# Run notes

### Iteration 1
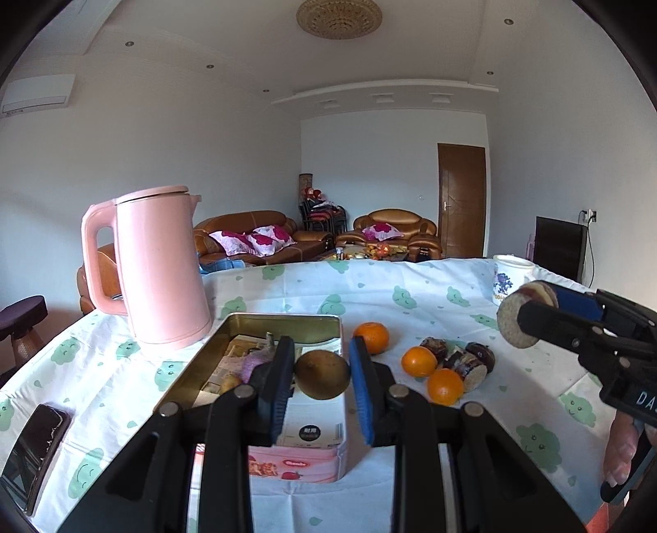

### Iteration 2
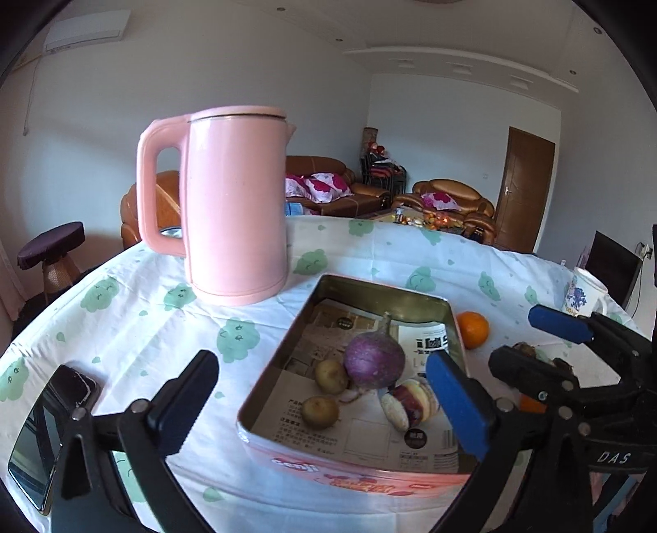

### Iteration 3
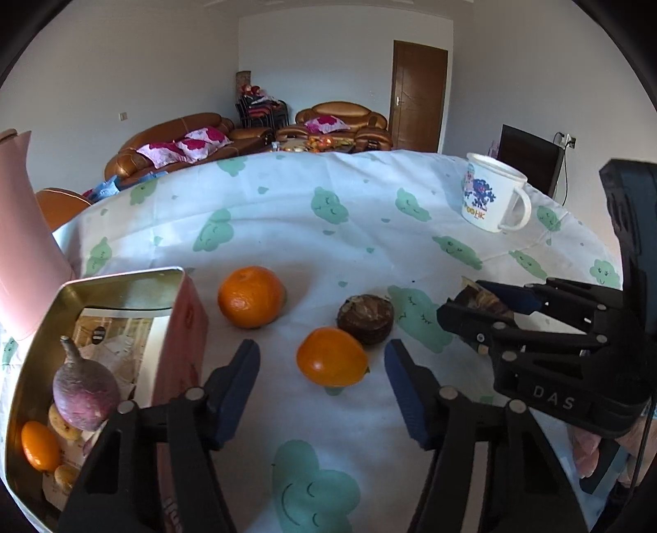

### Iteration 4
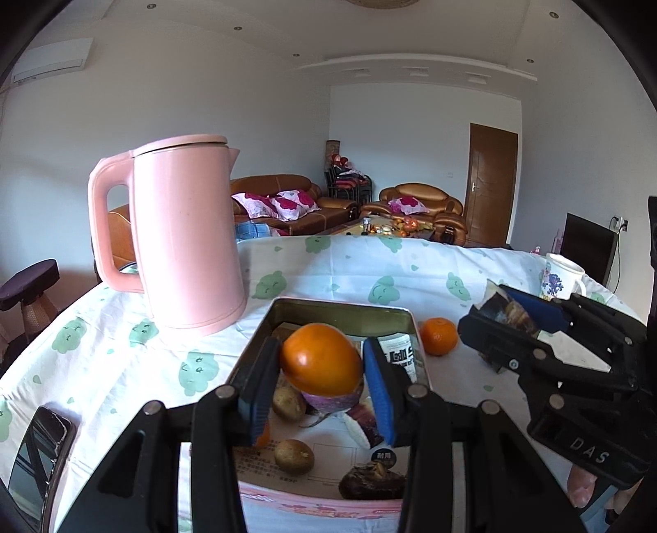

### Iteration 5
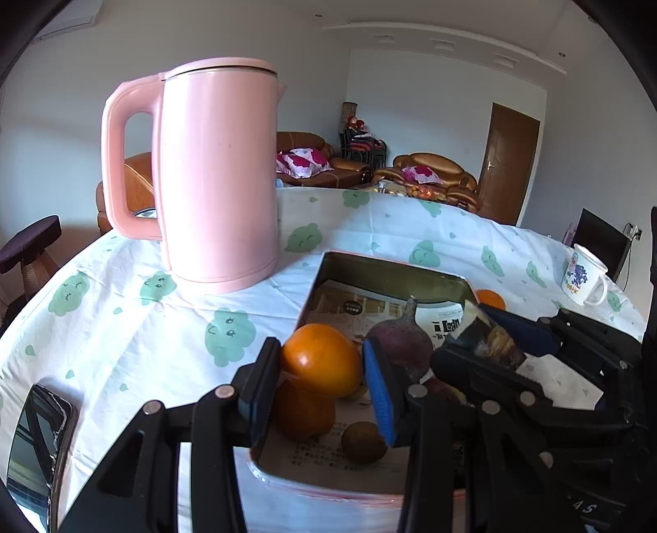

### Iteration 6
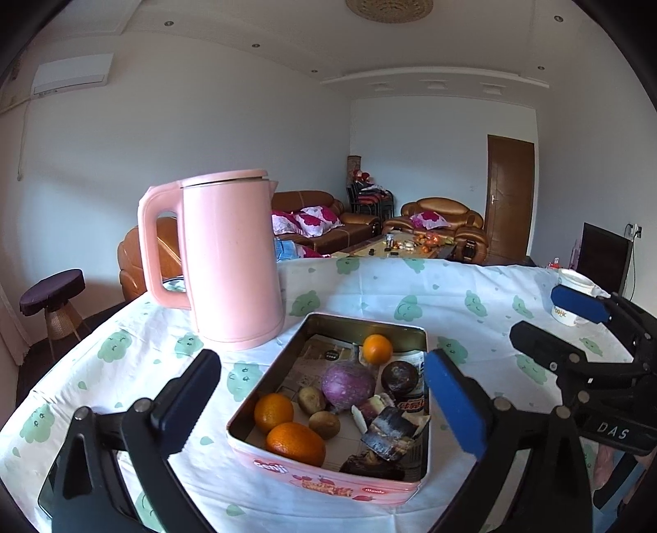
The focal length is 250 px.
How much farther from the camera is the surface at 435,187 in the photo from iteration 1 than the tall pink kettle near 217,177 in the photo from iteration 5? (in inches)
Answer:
142.0 in
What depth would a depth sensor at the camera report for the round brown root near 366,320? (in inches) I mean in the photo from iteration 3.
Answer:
6.3 in
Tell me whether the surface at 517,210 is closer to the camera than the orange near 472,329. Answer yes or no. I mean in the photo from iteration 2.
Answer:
no
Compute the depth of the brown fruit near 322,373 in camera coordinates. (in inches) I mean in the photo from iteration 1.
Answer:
4.2 in
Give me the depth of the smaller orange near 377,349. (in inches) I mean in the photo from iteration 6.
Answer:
10.9 in
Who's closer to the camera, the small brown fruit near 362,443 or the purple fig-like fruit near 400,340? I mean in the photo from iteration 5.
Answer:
the small brown fruit
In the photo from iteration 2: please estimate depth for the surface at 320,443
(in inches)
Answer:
6.0 in
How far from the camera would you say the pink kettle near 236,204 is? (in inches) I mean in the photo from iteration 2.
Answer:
9.6 in
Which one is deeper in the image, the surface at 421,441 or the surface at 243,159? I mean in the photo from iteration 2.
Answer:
the surface at 243,159
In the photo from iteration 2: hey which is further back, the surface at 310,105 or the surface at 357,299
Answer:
the surface at 310,105
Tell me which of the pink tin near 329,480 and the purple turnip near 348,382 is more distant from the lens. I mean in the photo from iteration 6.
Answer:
the purple turnip
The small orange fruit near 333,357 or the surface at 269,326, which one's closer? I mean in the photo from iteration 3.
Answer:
the small orange fruit near 333,357
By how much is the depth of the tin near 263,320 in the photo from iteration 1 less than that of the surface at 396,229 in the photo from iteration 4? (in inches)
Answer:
68.3 in
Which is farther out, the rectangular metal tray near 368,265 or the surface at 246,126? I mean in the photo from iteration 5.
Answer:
the rectangular metal tray near 368,265
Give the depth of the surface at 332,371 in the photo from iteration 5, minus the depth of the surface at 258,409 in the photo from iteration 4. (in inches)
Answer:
1.1 in
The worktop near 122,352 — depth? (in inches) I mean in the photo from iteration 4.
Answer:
8.7 in
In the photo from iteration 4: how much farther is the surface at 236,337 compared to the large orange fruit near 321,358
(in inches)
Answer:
6.8 in
